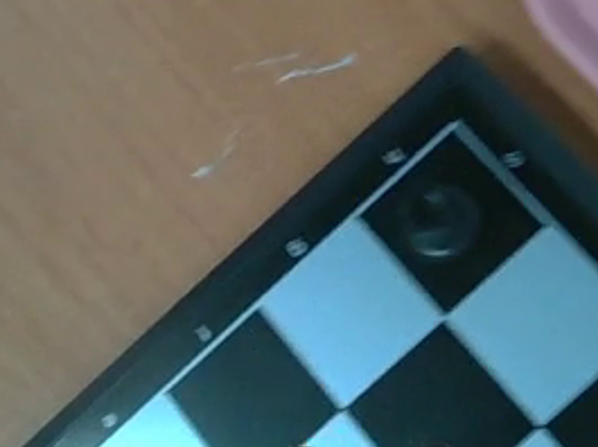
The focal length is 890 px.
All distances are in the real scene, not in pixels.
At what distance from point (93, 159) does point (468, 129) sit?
0.356 feet

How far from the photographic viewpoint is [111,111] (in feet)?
0.829

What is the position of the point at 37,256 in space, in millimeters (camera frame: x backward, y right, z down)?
(-254, -73, 9)

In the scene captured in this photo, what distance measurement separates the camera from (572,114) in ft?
0.700

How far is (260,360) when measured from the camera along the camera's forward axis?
212 millimetres

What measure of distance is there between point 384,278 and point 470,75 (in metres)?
0.052

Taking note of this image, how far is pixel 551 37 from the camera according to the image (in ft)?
0.662

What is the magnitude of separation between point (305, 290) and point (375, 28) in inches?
2.87

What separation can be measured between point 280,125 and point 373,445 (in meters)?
0.087

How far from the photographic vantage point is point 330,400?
20.6cm

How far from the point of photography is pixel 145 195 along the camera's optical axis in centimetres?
24.6

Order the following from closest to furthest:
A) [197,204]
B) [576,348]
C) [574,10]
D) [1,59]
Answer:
[576,348]
[574,10]
[197,204]
[1,59]

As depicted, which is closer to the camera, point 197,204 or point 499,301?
point 499,301

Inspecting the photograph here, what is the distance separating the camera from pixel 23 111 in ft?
0.858

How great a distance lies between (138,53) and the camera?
9.94 inches

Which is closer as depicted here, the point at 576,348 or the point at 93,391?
the point at 576,348

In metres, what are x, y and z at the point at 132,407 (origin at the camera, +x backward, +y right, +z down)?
(-0.221, -0.040, 0.045)

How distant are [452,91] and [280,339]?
71mm

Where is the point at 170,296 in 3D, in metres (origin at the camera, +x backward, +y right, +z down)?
(-0.240, -0.034, 0.019)

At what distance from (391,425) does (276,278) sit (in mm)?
44

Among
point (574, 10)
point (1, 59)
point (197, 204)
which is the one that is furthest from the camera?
point (1, 59)

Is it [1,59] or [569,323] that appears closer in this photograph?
[569,323]

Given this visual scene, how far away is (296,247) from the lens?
213mm
